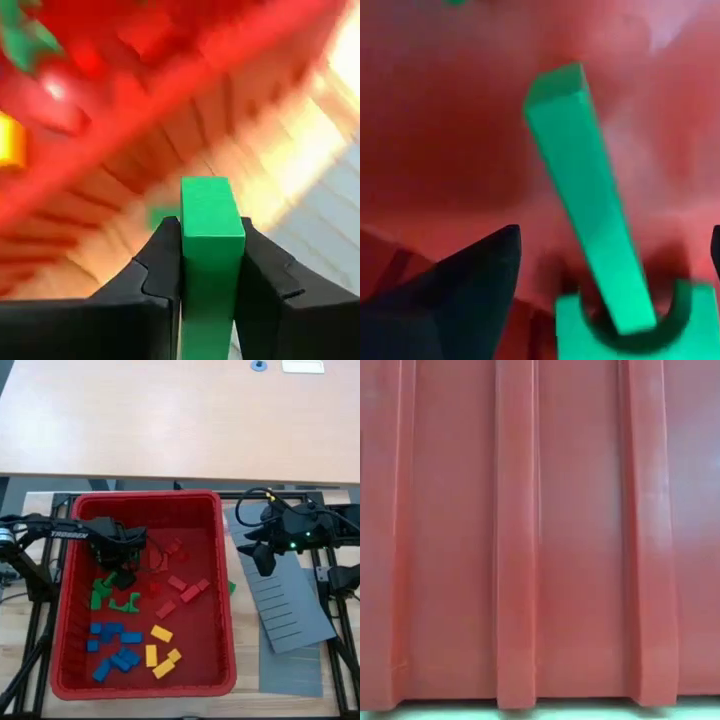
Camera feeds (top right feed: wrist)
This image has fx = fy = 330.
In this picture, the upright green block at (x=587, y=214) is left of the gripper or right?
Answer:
left
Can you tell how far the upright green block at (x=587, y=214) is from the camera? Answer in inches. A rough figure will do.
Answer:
4 inches
